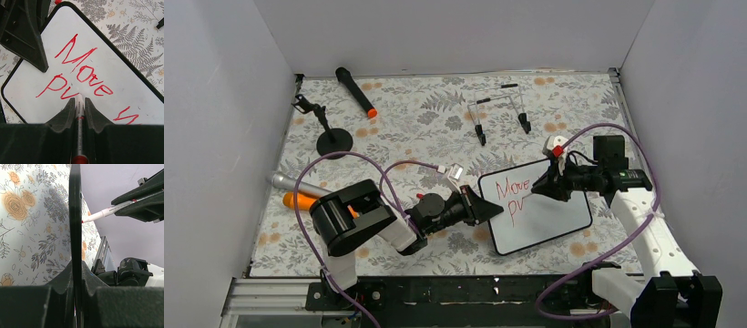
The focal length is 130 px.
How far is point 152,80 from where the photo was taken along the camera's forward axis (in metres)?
0.288

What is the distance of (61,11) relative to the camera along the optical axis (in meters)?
0.183

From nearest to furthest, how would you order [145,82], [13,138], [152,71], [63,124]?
[13,138] → [63,124] → [145,82] → [152,71]

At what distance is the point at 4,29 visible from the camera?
188mm

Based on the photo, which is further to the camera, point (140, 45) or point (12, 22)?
point (140, 45)

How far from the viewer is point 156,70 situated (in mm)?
292

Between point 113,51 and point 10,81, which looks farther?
point 10,81

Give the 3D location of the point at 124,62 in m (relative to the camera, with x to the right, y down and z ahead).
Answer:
(0.055, -0.025, 0.172)

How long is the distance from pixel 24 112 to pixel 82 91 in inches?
4.80

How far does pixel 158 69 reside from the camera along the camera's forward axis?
0.292 meters

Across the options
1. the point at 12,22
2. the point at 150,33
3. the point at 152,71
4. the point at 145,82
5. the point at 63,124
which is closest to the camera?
the point at 63,124

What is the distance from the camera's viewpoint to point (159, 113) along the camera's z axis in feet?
0.564

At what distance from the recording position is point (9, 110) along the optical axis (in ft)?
0.972

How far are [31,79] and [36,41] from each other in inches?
2.55

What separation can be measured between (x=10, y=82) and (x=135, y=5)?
1.100 feet

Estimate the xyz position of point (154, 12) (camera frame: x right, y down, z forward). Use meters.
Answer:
(0.177, -0.169, 0.324)

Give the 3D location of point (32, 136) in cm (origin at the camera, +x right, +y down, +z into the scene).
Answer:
(-1.3, 1.4, 3.5)

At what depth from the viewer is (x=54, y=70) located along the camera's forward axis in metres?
0.206

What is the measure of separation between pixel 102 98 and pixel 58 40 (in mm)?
103

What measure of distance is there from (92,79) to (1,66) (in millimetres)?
250

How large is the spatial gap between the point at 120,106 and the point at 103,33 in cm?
20.3

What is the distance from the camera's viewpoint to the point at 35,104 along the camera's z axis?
23.0 centimetres

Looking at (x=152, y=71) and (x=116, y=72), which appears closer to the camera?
(x=116, y=72)
